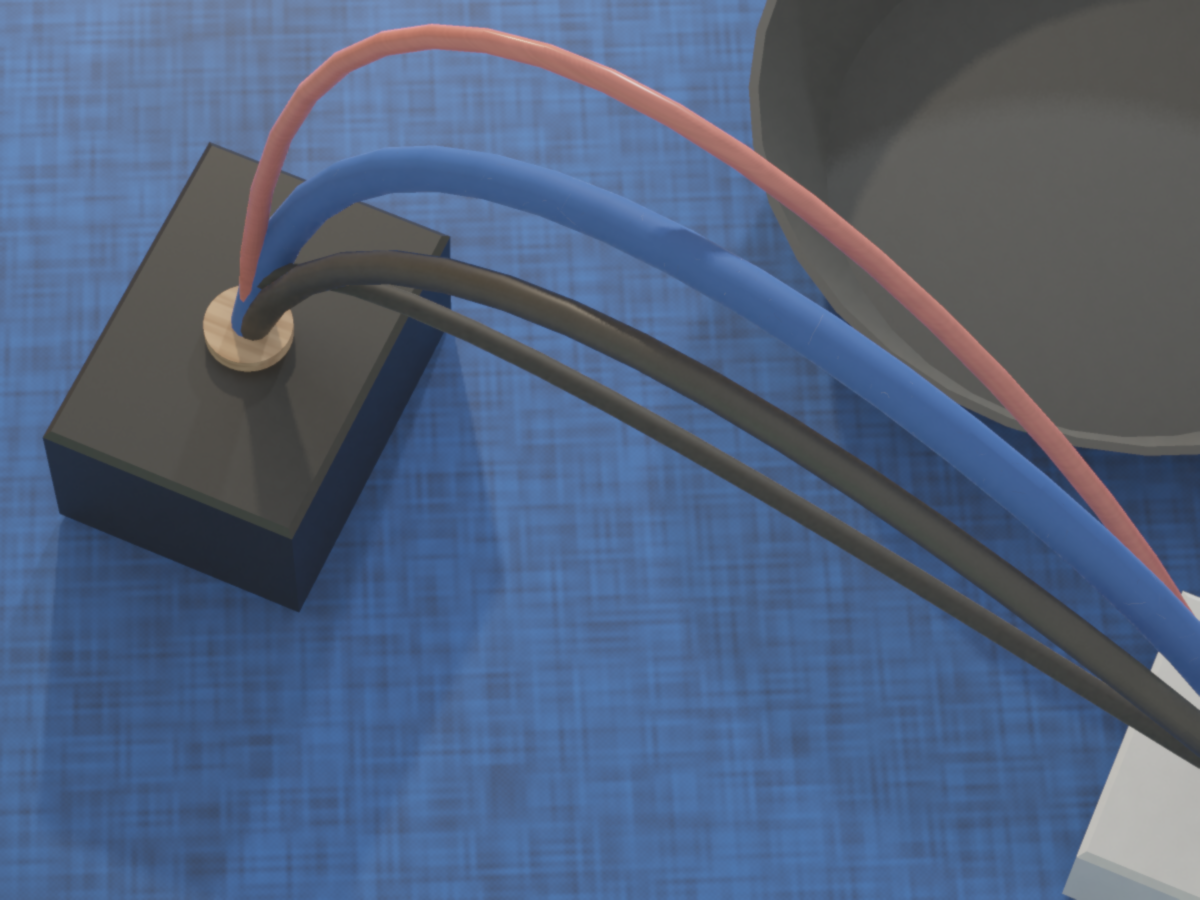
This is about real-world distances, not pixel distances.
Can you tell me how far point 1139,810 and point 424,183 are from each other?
27.5cm

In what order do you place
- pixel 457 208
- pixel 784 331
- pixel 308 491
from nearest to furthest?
pixel 784 331, pixel 308 491, pixel 457 208

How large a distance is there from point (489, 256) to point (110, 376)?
143 mm

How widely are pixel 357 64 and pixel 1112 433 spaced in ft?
0.975

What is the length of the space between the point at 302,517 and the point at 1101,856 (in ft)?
0.808

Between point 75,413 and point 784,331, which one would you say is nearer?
point 784,331

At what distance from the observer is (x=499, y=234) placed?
1.202m

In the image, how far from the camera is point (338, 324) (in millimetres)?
1124

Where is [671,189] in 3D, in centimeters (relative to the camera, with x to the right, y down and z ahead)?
(2.3, -8.2, 121.1)

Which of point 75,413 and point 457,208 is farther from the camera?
point 457,208

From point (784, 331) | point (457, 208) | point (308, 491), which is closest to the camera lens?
point (784, 331)

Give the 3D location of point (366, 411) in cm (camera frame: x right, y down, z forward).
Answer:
(-6.8, -1.1, 112.3)

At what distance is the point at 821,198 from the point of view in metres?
1.201

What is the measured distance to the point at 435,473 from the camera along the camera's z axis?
1164mm

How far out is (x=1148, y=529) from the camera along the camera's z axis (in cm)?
116.2

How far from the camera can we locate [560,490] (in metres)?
1.162

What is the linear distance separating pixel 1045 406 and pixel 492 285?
25.8 centimetres

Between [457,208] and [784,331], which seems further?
[457,208]

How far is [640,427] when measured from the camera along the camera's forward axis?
1038 millimetres

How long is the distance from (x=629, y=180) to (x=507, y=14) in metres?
0.073

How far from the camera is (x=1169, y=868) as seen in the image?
3.533 feet

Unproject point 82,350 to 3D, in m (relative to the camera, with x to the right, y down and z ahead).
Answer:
(-0.159, -0.031, 1.179)

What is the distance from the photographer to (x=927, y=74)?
122.9cm
